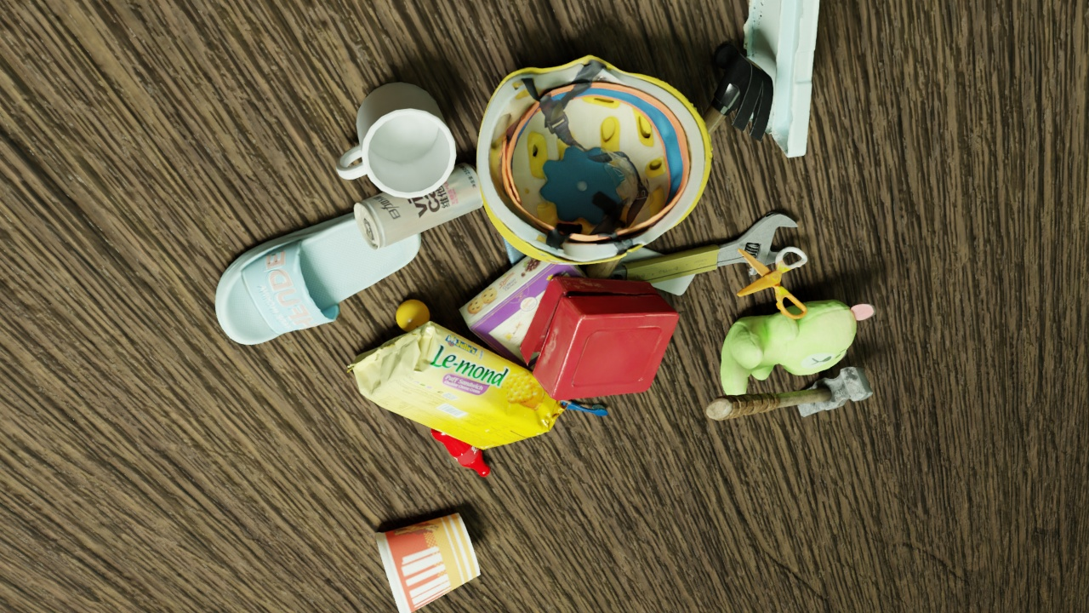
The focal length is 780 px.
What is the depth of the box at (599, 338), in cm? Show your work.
Edge pixels: (523, 338), (670, 338)
Actual size ≈ 17.7 cm
Size in the image = 670 - 523 = 147 px
Depth = focal length · actual size / size in the image = 780 · 17.7 / 147 = 93.9 cm
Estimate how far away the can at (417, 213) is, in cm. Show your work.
Edge pixels: (359, 229), (478, 184)
Actual size ≈ 13.7 cm
Size in the image = √((478 - 359)² + (229 - 184)²) = 127 px
Depth = focal length · actual size / size in the image = 780 · 13.7 / 127 = 84.1 cm
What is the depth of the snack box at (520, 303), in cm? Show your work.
Edge pixels: (569, 265), (503, 356)
Actual size ≈ 13.9 cm
Size in the image = √((569 - 503)² + (356 - 265)²) = 112 px
Depth = focal length · actual size / size in the image = 780 · 13.9 / 112 = 96.8 cm
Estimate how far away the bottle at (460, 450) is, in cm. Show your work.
Edge pixels: (432, 436), (489, 468)
Actual size ≈ 9.0 cm
Size in the image = √((489 - 432)² + (468 - 436)²) = 65 px
Depth = focal length · actual size / size in the image = 780 · 9.0 / 65 = 108.0 cm
